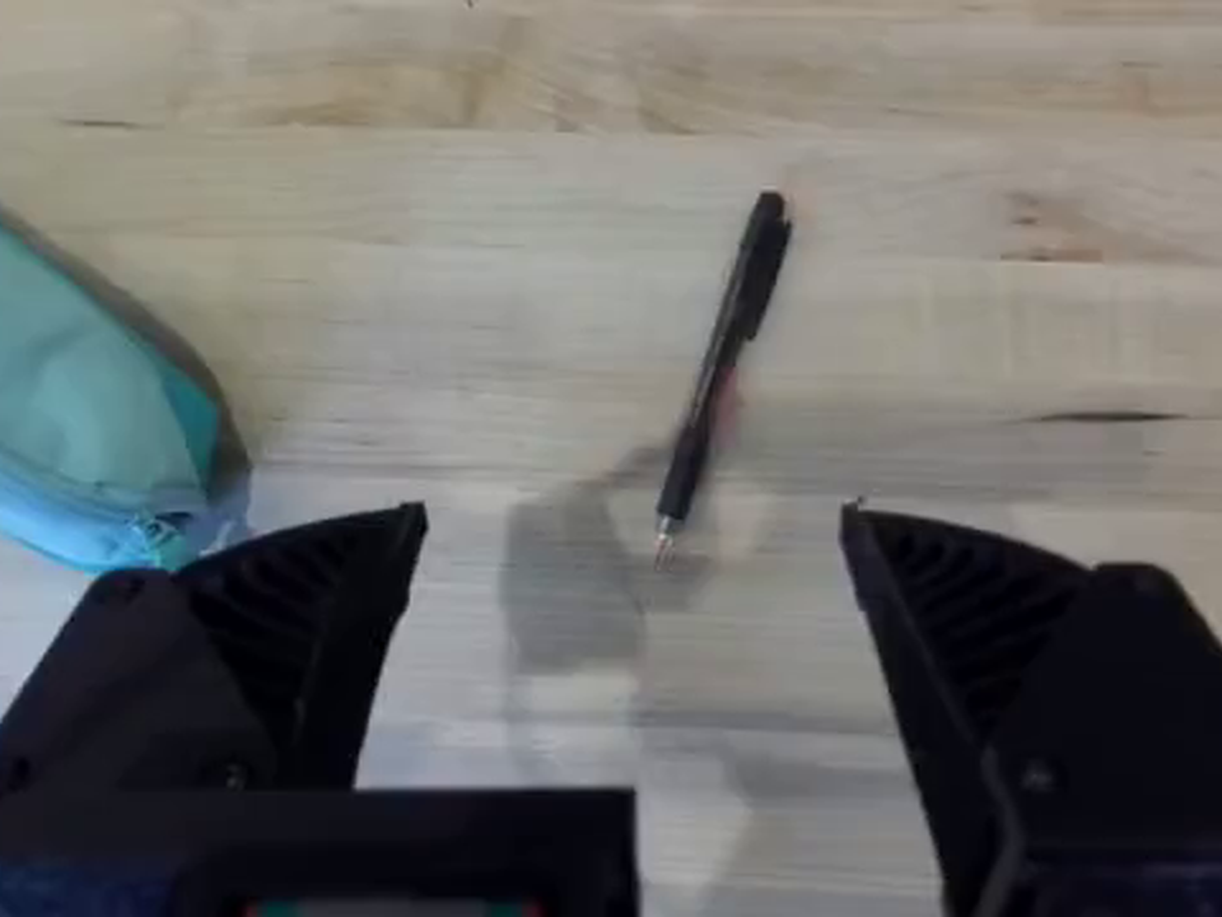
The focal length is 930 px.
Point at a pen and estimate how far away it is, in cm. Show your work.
Pixel: (721, 370)
Opposite edges: (663, 557), (779, 195)
Size in the image = √((779 − 663)² + (557 − 195)²) = 380 px
True size ≈ 14.3 cm
Distance = focal length × true size / size in the image = 930 × 14.3 / 380 = 35.0 cm
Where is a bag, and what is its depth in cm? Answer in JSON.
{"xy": [3, 383], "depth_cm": 29.4}
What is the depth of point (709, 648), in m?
0.353
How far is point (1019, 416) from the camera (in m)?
0.354
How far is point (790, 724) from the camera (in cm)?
35.1
